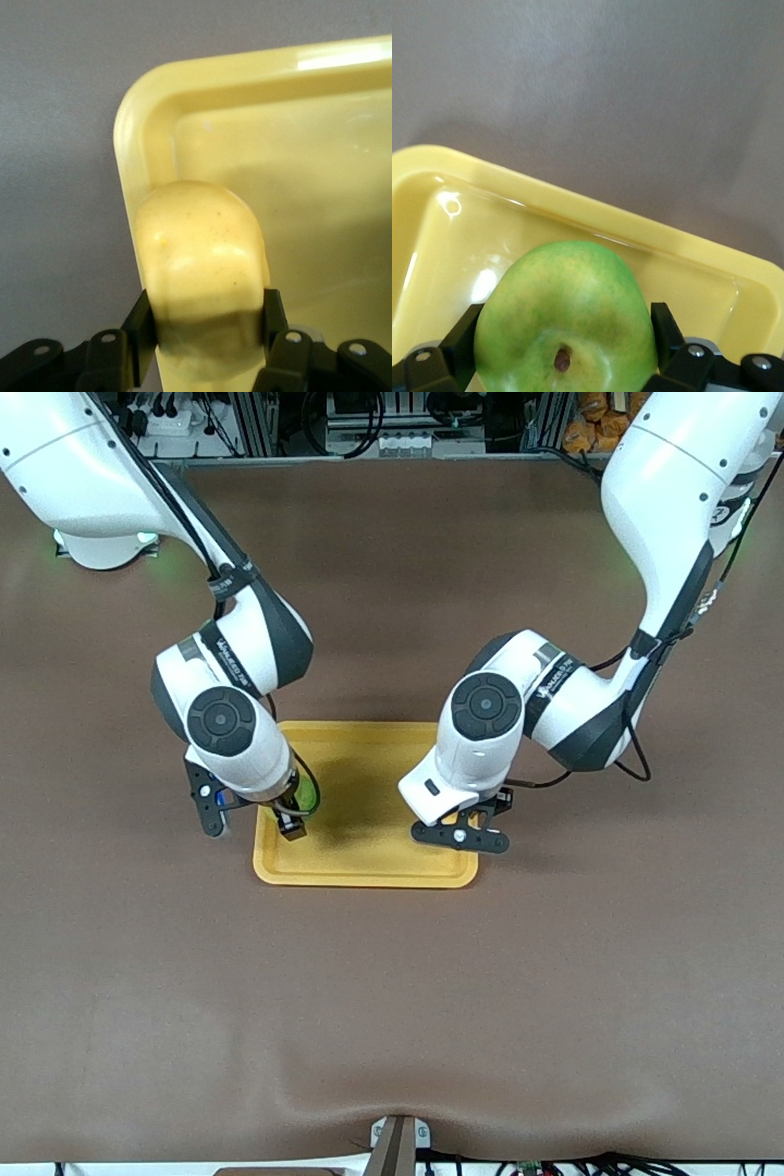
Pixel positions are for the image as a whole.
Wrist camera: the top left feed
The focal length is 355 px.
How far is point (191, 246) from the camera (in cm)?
13.4
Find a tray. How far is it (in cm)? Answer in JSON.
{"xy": [349, 187], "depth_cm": 21.2}
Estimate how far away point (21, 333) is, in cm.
22.6
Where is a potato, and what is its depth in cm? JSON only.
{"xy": [200, 259], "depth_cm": 13.3}
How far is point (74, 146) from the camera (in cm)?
20.4
